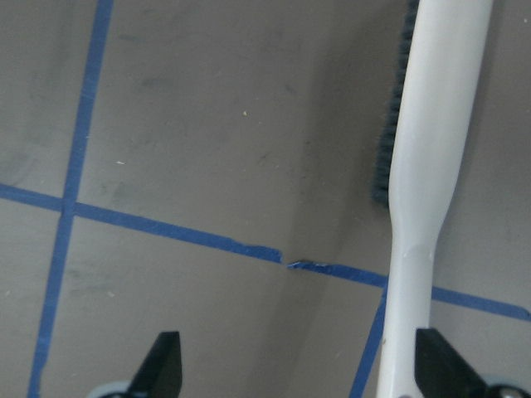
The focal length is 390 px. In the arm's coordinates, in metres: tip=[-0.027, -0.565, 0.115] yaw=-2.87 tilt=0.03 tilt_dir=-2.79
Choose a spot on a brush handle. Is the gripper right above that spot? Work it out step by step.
Brush handle: pixel (450, 26)
Going straight down, the gripper lands at: (279, 263)
Error right in the picture ≈ 0.092 m
Error up in the picture ≈ 0.143 m
Picture right, in the arm's axes = (cos(yaw), sin(yaw)) = (cos(-2.87), sin(-2.87)) = (-0.963, -0.268)
Picture up, in the arm's axes = (-sin(yaw), cos(yaw)) = (0.268, -0.963)
Move = error right · picture right + error up · picture up = 0.092 · (-0.963, -0.268) + 0.143 · (0.268, -0.963) = (-0.050, -0.162) m
Target = tip + move = (-0.027, -0.565) + (-0.050, -0.162) = (-0.077, -0.727) m
Distance to move = √((-0.050)² + (-0.162)²) = 0.170 m
Lined up (within 0.02 m)? 0.170 ≥ 0.02, so no
